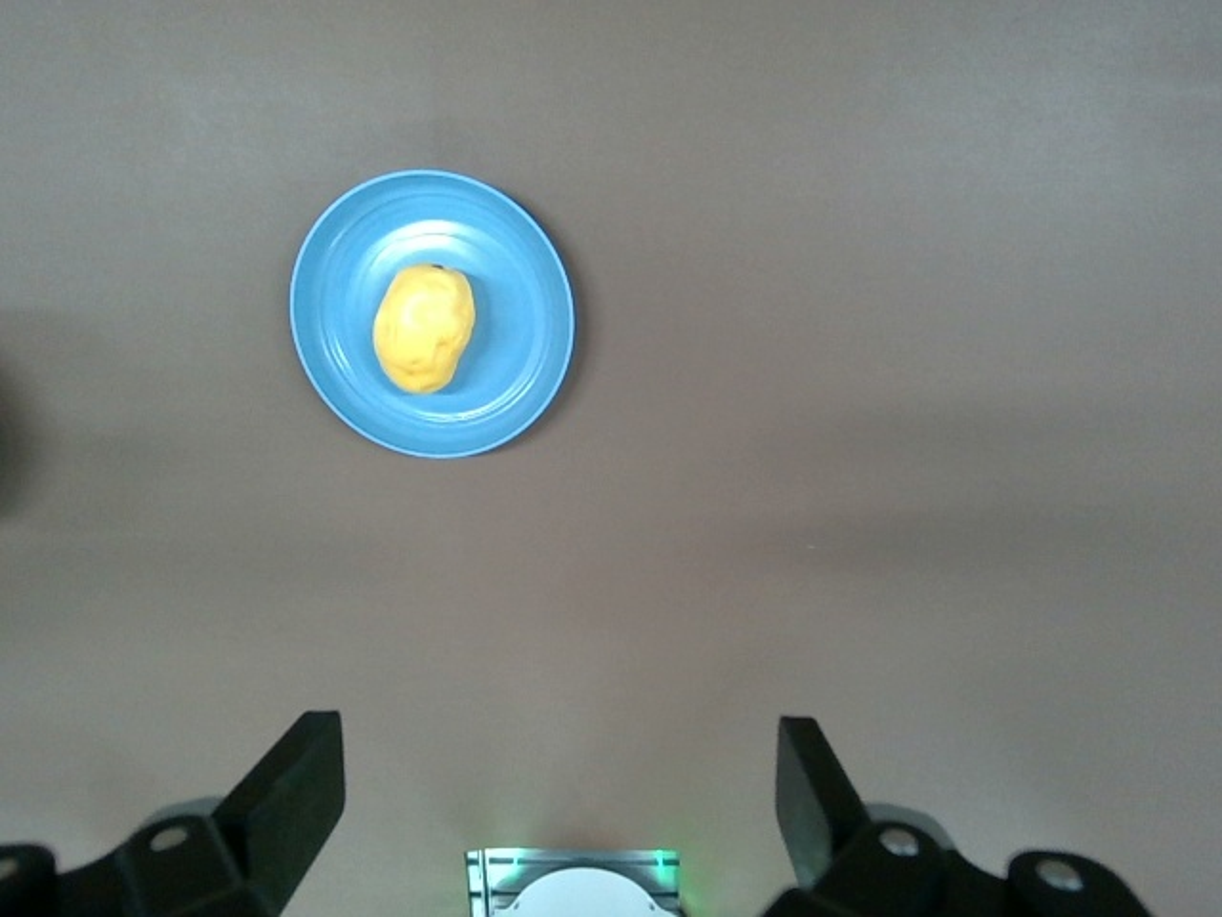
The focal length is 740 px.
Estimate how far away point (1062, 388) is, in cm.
55.0
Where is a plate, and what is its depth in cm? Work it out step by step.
Position in the image: (396, 220)
Edges: (432, 170), (432, 457)
Span in the image = 457 - 170 = 287 px
True span ≈ 20.3 cm
Distance from the camera = focal length × true span / span in the image = 740 × 20.3 / 287 = 52.3 cm
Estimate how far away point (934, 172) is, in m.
0.510
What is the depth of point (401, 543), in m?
0.594
